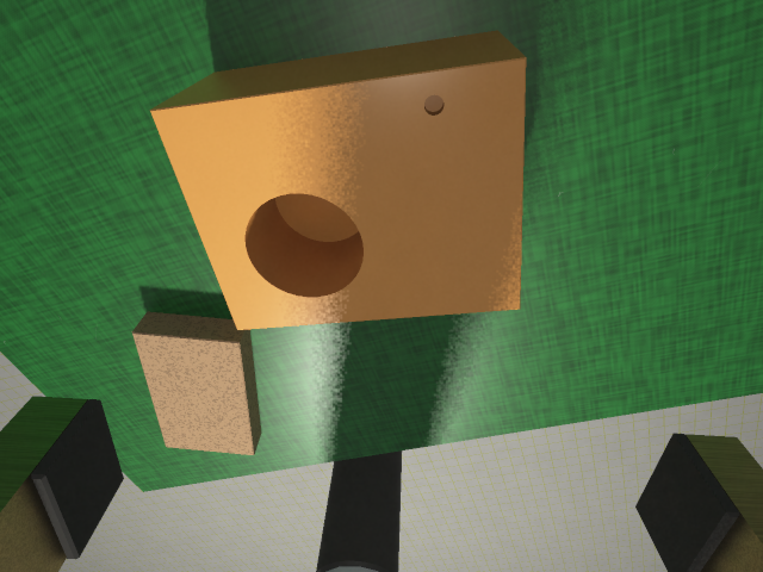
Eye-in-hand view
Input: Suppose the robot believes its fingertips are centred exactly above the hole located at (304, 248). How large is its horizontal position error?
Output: ~2.1 inches.
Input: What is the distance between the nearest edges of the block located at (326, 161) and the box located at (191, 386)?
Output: ~2.3 inches.
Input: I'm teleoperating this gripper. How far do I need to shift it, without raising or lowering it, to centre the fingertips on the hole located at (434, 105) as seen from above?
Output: ~1.4 inches.
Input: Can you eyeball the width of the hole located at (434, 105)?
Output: ~0.3 inches.
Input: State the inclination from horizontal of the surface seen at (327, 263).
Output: ~90°.
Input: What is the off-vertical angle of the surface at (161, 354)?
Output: ~90°.
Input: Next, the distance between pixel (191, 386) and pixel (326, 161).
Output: ~9.0 inches.
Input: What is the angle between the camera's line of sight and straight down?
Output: ~35°.
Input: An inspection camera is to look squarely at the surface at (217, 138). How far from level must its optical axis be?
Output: ~90°.
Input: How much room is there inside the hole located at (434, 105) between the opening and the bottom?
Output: ~0.2 inches.
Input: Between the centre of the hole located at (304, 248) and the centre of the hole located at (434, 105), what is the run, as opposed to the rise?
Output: ~3.3 inches.
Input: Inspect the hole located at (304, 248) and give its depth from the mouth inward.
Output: ~2.2 inches.
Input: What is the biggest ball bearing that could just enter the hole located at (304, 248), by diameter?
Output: ~2.1 inches.
